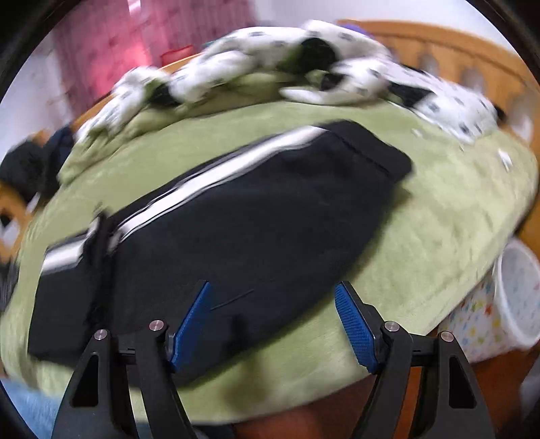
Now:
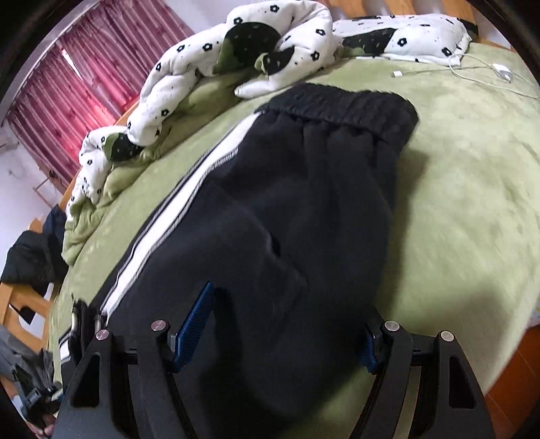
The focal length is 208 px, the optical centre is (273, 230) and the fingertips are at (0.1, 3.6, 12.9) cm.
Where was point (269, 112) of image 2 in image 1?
[332, 134]
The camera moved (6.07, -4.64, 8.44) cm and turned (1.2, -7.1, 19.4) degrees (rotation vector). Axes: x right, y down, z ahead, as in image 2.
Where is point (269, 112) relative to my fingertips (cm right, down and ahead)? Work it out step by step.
Match in image 1: (332, 134)
Lens distortion: too large to triangulate
Depth: about 15.6 cm
Right of the camera: about -0.4 cm
Down from the camera: about -9.9 cm
Offset = (right, down, depth) - fingertips = (-0.4, -9.9, 15.6) - (0.1, 3.6, 12.9) = (-0.5, -13.5, 2.7) cm
Would closing now pinch that exact spot? no
